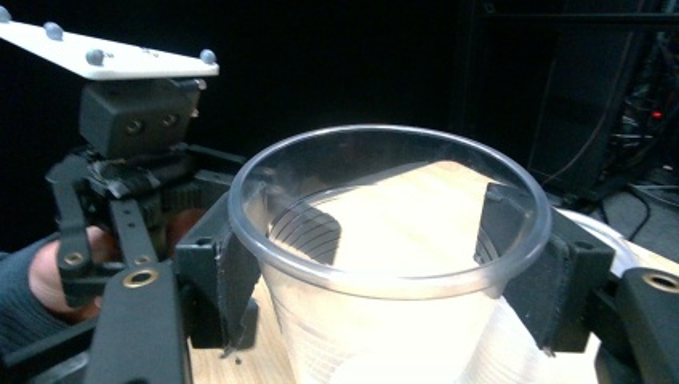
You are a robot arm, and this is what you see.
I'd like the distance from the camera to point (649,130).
Close to 1.439 meters.
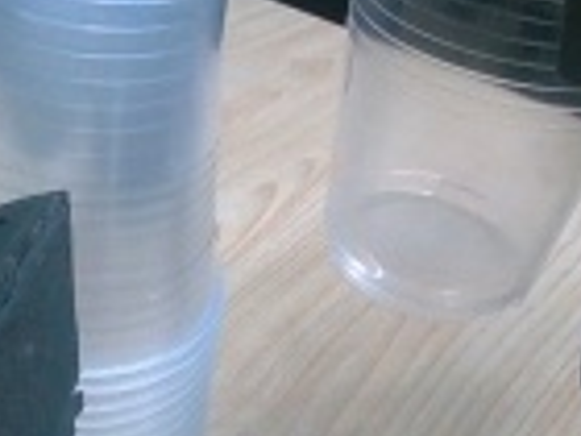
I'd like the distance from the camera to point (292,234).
Close to 0.417 meters.
